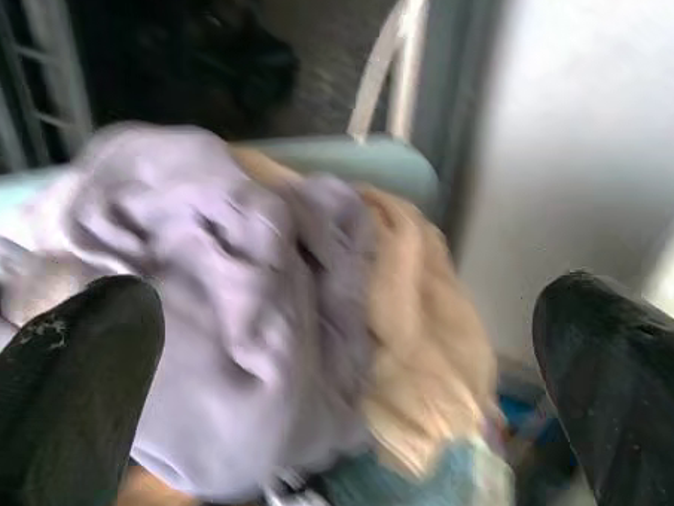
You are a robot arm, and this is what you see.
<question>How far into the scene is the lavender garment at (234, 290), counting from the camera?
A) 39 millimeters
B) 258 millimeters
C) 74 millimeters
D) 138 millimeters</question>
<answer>B</answer>
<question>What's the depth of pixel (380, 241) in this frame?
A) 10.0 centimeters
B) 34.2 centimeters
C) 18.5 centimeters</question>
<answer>B</answer>
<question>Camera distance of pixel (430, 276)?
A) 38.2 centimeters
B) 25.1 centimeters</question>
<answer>A</answer>
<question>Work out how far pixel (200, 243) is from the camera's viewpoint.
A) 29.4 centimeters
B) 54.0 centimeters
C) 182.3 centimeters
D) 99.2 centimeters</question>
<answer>A</answer>
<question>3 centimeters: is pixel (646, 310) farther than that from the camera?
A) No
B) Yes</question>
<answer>B</answer>
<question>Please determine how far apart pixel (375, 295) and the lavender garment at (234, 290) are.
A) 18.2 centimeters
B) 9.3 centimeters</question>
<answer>B</answer>
